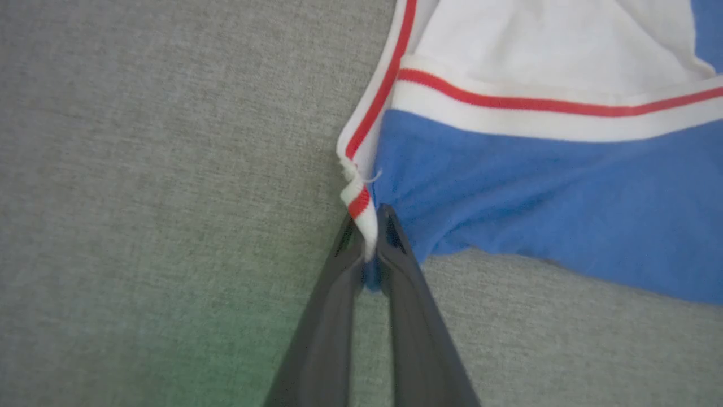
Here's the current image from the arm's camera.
Input: Along the viewing direction, how far away is pixel (172, 162)?
Output: 9.2cm
Input: How far away does pixel (205, 300) sit from the point where this was shot?
Output: 8.9cm
Input: how about pixel (179, 174), is it farther than 4cm from the camera
Write 1 for yes and 0 for no.
Output: 1
Input: Report the depth value at pixel (290, 199).
Output: 9.6cm
Input: Can you see whether pixel (126, 338) or pixel (470, 37) is farther from the camera?
Output: Pixel (470, 37)
Input: Tell me if pixel (168, 79) is beyond 7cm from the camera. Write 1 for yes and 0 for no.
Output: 1
